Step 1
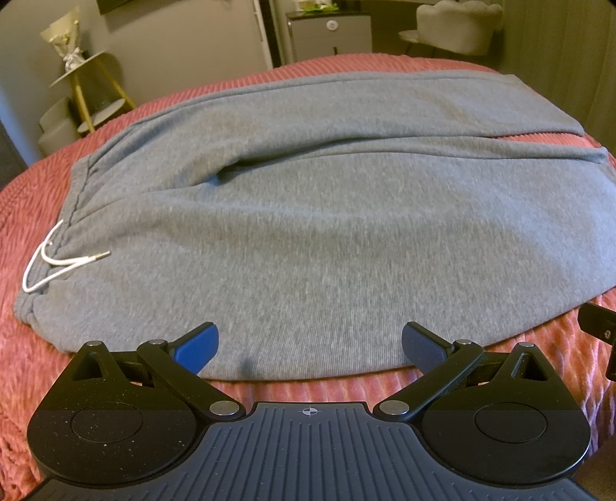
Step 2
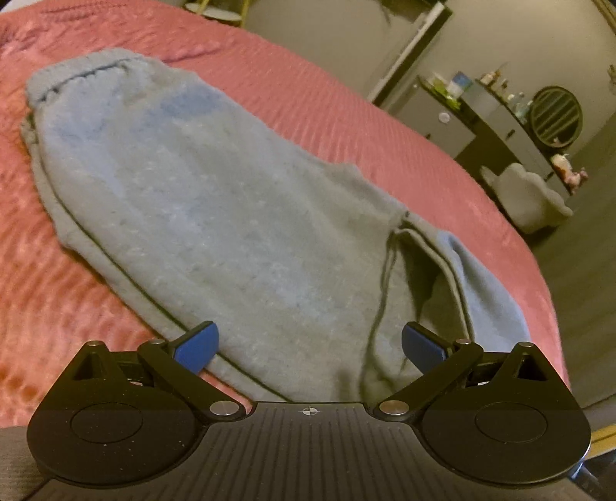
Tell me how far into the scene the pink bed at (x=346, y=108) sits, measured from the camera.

487 mm.

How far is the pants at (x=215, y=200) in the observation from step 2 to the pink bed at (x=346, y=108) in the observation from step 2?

Around 395 mm, point to point.

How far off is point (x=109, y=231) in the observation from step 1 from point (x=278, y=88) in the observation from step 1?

I'd say 369 mm.

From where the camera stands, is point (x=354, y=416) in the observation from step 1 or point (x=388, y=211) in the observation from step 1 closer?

Point (x=354, y=416) in the observation from step 1, it seems.

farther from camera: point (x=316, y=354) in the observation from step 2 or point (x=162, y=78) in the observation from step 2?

It's point (x=162, y=78) in the observation from step 2.

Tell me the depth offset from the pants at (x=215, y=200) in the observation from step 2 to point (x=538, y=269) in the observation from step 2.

The gap is 456 mm.

